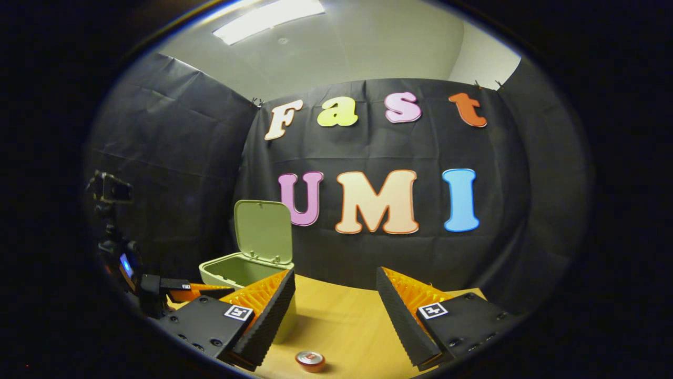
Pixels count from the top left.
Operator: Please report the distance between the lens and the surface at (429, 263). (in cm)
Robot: It's about 57.0 cm away.
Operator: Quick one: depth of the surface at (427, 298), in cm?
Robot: Roughly 8.2 cm from the viewpoint.
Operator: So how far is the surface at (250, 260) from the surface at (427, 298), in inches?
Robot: Around 19.9 in, point to point.
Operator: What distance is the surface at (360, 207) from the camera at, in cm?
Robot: I'd say 71.7 cm.
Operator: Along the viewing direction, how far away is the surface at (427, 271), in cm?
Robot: 56.6 cm from the camera.
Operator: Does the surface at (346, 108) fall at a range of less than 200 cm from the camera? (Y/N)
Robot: Y
